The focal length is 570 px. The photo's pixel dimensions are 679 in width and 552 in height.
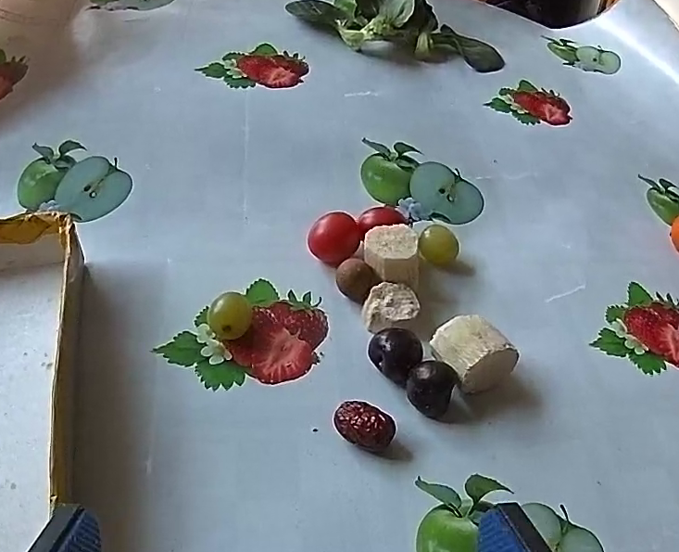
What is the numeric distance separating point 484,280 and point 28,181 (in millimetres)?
332

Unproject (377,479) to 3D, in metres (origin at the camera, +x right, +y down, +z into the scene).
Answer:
(0.019, 0.093, 0.253)

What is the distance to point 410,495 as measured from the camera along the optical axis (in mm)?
248

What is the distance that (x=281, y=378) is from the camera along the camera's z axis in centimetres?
29.3

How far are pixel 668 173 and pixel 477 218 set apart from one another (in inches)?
9.20

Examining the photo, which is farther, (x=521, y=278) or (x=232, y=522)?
(x=521, y=278)

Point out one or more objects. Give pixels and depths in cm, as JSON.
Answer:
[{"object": "red date", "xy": [366, 425], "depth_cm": 25.6}, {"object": "brown longan", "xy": [358, 279], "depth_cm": 32.8}]

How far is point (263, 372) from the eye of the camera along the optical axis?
29.4cm

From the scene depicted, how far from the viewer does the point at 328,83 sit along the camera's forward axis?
472 mm

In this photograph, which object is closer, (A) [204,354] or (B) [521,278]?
(A) [204,354]

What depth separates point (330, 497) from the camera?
0.804 feet

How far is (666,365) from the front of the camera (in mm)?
315

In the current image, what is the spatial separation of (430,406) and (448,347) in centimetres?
3.1

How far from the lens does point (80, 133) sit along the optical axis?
406 mm

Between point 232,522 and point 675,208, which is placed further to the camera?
point 675,208

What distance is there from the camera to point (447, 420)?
0.280 metres

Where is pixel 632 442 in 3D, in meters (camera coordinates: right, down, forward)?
(0.162, 0.085, 0.273)

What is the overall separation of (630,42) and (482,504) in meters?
0.595
